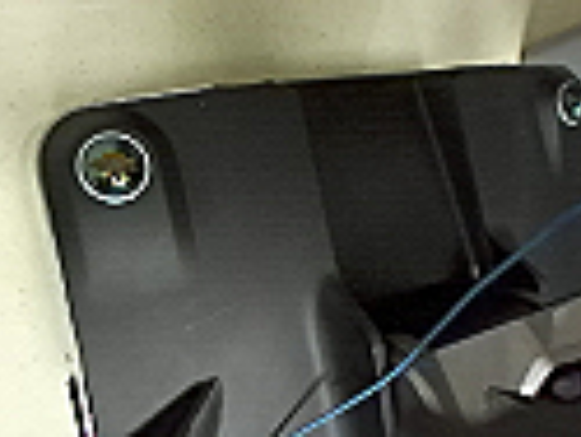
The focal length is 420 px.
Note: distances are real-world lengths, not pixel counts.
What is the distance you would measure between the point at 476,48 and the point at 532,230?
1.743ft

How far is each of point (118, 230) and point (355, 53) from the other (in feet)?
1.891

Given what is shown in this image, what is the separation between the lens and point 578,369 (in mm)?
275

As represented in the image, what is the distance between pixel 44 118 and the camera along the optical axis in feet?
1.832

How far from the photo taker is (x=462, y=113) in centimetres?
47.4

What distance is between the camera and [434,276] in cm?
46.7

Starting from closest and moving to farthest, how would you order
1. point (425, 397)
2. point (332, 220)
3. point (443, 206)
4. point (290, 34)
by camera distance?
point (425, 397)
point (332, 220)
point (443, 206)
point (290, 34)

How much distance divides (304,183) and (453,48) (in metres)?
0.632

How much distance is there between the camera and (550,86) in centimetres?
52.7

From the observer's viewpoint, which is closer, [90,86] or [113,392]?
[113,392]

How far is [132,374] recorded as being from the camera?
32.3 cm

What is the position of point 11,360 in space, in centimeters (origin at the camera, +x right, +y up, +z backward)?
(-36.6, -18.6, -54.8)

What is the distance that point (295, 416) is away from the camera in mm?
359

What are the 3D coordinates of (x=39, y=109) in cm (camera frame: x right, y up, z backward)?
(-33.4, 14.6, -55.7)

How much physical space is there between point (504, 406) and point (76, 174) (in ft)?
1.054

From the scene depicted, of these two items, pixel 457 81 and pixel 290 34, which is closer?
pixel 457 81

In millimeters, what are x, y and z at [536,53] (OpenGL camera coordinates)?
(514, 345, -890)

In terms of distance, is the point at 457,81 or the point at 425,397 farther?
the point at 457,81

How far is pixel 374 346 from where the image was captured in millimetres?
340

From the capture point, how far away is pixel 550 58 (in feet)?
2.840

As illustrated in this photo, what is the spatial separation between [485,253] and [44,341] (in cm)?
56.9

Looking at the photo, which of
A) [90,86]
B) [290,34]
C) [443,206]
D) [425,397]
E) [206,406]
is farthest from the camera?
[290,34]

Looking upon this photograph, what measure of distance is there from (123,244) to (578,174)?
54.1 cm
